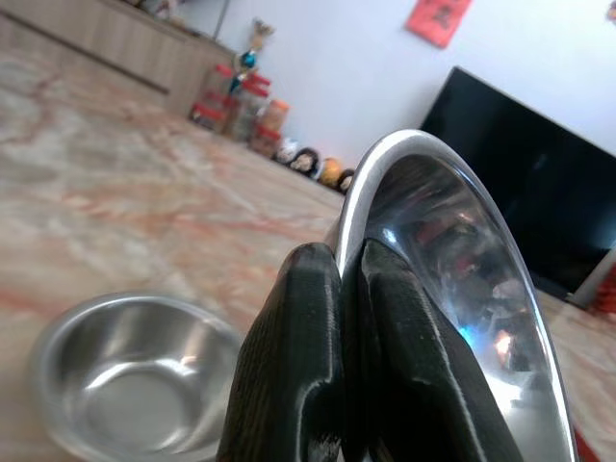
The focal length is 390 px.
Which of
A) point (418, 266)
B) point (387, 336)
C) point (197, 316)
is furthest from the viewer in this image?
point (197, 316)

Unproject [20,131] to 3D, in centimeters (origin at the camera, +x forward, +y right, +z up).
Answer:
(45.9, -34.3, 11.9)

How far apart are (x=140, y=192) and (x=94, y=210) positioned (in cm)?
8.4

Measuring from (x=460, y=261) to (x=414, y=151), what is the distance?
0.08 m

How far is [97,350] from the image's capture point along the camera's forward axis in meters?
0.22

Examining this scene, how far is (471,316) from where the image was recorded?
0.643 ft

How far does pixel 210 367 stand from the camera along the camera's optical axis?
0.25 metres

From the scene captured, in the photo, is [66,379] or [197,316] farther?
[197,316]

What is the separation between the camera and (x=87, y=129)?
22.12 inches

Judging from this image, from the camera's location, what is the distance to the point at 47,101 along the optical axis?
58.7 cm

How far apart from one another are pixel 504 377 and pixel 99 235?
33.4 centimetres

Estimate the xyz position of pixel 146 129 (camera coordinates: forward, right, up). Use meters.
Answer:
(0.699, -0.295, 0.183)

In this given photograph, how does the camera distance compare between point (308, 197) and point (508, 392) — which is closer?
point (508, 392)

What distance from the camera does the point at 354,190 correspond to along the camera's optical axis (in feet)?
0.33

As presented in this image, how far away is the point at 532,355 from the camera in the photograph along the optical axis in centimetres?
19.0

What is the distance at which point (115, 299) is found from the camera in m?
0.23

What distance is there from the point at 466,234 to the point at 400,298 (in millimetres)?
135
